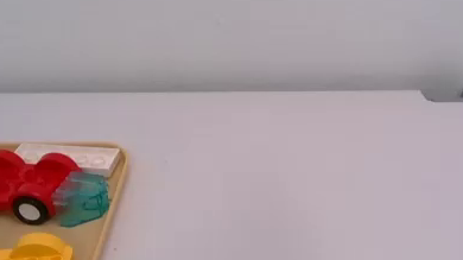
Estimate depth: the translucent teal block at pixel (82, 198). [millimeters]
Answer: 361 millimeters.
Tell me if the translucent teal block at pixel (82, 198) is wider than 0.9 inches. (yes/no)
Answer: Yes.
